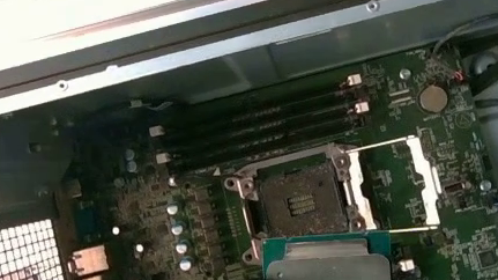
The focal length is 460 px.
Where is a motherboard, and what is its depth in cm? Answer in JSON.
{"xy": [364, 146], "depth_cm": 34.0}
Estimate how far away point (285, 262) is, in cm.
15.9
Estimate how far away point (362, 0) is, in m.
0.197
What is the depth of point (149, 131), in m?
0.328
